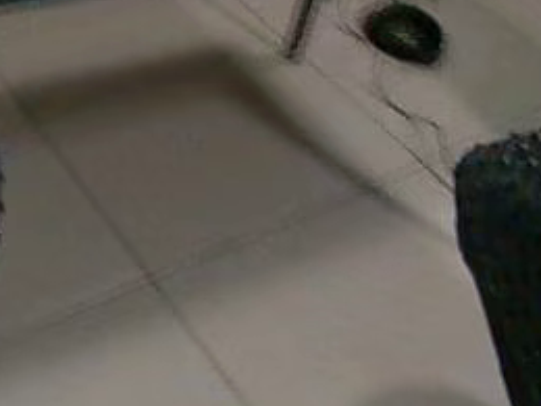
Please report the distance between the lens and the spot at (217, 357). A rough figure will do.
roughly 1047 mm

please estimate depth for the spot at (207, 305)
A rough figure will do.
roughly 1093 mm

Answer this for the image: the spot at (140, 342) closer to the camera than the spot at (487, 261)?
no

